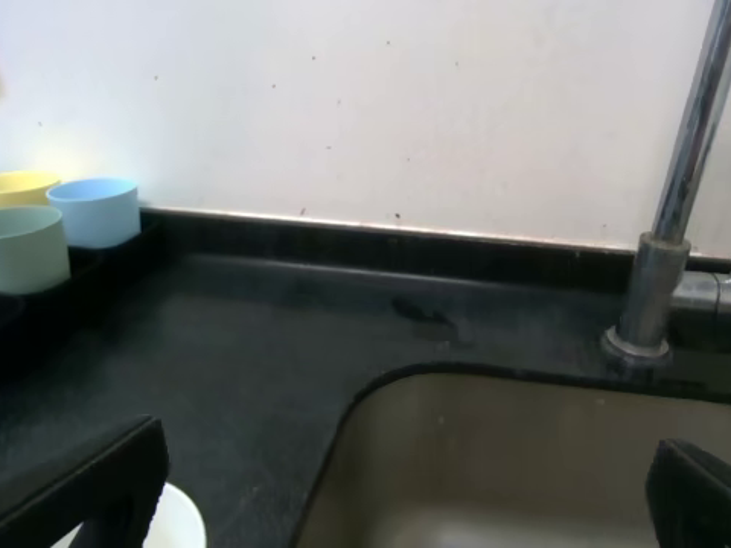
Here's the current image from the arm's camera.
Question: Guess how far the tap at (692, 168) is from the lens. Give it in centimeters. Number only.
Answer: 32.7

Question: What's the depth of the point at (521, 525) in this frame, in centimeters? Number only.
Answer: 41.6

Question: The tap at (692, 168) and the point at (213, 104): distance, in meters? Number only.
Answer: 0.422

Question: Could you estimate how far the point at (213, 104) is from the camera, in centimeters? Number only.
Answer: 50.1

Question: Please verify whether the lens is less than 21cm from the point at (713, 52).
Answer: no

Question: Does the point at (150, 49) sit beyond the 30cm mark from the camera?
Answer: yes

